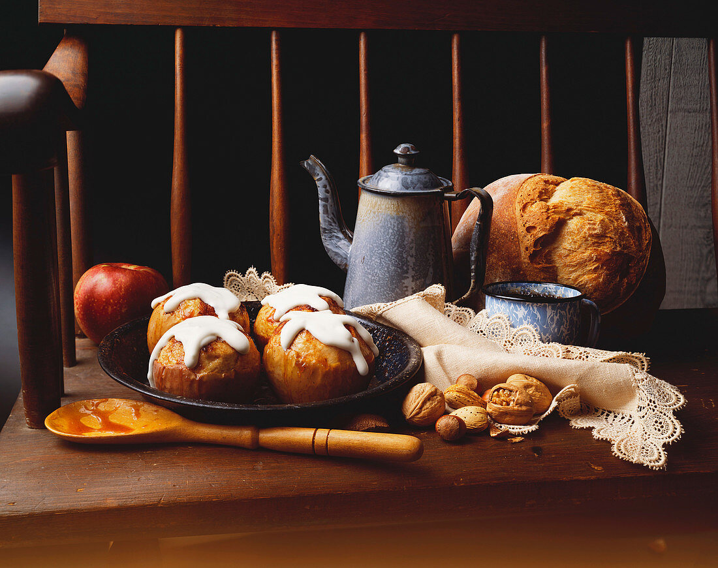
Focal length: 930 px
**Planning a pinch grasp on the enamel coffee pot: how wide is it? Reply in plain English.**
Somewhere near 15.3 cm.

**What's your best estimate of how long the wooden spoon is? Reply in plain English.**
26.3 cm, roughly.

